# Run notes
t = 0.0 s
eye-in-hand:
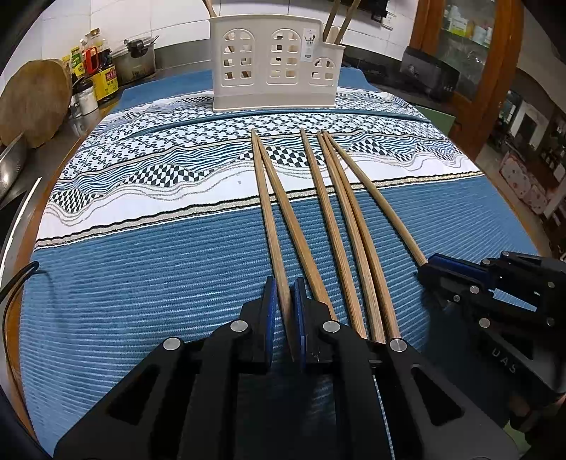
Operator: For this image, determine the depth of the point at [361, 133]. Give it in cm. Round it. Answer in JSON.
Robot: {"result_cm": 26}
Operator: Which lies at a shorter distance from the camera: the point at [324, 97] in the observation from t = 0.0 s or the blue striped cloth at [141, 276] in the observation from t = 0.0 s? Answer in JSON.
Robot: {"result": "blue striped cloth at [141, 276] in the observation from t = 0.0 s"}
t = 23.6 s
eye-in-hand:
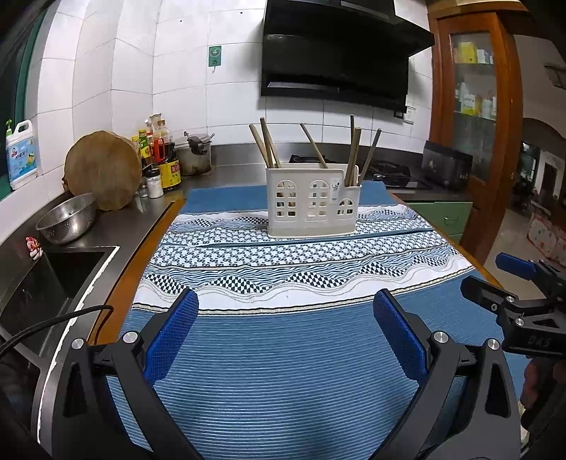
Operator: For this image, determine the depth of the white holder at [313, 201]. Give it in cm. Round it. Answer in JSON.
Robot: {"result_cm": 42}
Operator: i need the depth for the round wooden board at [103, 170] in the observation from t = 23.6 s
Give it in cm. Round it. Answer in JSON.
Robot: {"result_cm": 55}
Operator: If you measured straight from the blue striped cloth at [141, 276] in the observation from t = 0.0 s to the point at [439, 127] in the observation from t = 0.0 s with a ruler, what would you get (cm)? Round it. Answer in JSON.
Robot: {"result_cm": 129}
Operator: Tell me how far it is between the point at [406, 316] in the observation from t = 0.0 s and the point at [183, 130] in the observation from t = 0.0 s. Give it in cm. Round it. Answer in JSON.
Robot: {"result_cm": 30}
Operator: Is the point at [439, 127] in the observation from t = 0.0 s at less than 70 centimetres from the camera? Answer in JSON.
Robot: {"result": false}
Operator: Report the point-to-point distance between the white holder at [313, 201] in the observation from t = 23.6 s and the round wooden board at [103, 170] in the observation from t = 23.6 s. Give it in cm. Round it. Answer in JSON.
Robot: {"result_cm": 73}
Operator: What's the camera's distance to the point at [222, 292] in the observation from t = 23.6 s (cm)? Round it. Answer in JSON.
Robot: {"result_cm": 32}
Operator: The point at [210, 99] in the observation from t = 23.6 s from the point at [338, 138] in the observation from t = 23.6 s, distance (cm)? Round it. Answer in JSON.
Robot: {"result_cm": 77}
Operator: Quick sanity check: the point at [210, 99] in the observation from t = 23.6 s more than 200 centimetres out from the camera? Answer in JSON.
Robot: {"result": false}
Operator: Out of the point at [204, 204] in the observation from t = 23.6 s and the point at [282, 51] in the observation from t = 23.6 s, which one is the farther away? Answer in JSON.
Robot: {"result": "point at [282, 51] in the observation from t = 23.6 s"}
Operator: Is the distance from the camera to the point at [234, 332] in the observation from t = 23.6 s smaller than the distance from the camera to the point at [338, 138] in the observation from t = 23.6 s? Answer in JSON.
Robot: {"result": true}
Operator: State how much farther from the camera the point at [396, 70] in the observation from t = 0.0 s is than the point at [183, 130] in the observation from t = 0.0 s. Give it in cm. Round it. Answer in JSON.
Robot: {"result_cm": 77}
